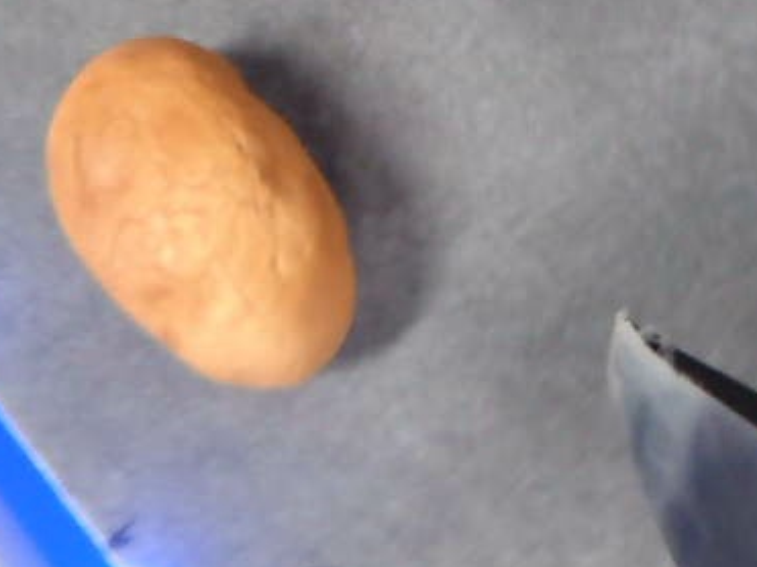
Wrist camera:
Is the potato narrow enough for the fingers, given they open to 10 cm?
=> Yes.
Identify the direction, left or right, in which the potato must move to be horizontally centred in the picture.
=> right
